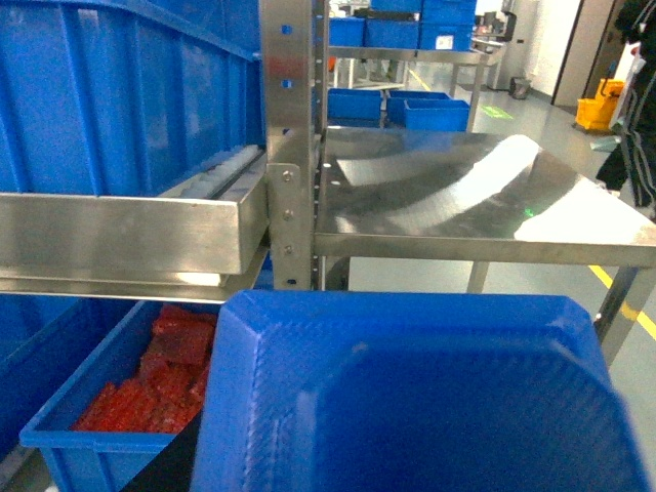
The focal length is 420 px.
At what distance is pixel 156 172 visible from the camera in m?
0.399

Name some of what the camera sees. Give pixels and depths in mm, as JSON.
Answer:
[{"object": "blue crate", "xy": [72, 451], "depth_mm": 612}, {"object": "blue tray", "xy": [410, 400], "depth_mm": 61}, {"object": "shelf", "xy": [282, 154], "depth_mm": 464}]

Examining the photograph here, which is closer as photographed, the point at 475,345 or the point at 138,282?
the point at 475,345

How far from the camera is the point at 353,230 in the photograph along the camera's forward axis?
615mm

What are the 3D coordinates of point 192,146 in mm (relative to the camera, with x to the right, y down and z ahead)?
(-172, -131, 491)

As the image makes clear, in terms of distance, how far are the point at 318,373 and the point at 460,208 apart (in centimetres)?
68.0

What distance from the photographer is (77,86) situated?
317 millimetres

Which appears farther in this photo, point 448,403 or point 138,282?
point 138,282

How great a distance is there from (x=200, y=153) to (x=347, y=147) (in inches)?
20.09

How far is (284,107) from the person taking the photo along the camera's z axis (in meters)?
0.438

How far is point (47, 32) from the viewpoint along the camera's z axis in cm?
30.8

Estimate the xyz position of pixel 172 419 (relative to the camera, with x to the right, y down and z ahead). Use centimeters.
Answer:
(-29.7, 29.6, 74.8)

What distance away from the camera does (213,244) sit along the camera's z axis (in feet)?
1.201

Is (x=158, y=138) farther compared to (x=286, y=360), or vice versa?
(x=158, y=138)

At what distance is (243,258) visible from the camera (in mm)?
377

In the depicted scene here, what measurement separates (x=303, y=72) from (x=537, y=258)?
43.1cm

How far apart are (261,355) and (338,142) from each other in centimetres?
97.5

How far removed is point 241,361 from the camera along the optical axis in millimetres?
73
